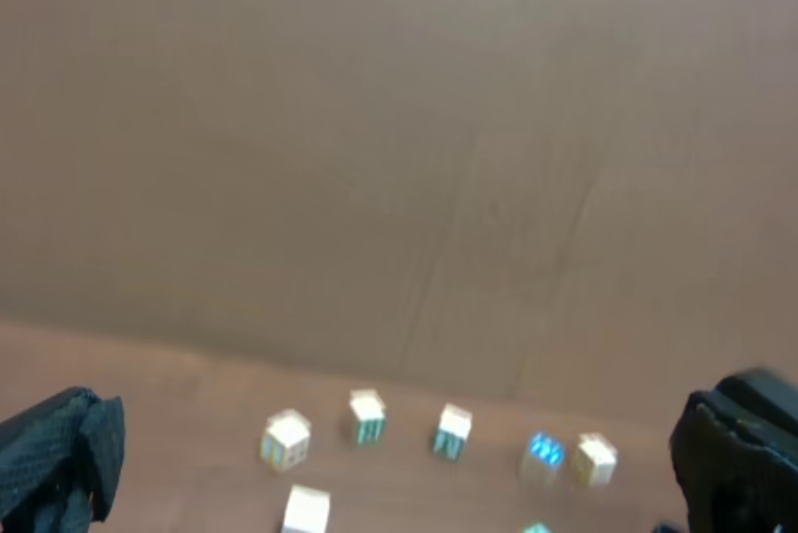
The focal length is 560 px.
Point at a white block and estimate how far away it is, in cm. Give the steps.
Position in the image: (593, 456)
Opposite edges: (584, 484), (603, 438)
Apparent span = sqrt((603 - 584)**2 + (484 - 438)**2) = 50 px
True span ~ 5.1 cm
Depth = focal length * true span / apparent span = 560 * 5.1 / 50 = 57.1 cm
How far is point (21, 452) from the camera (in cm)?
7.6
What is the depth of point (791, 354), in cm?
71.5
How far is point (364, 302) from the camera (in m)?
0.638
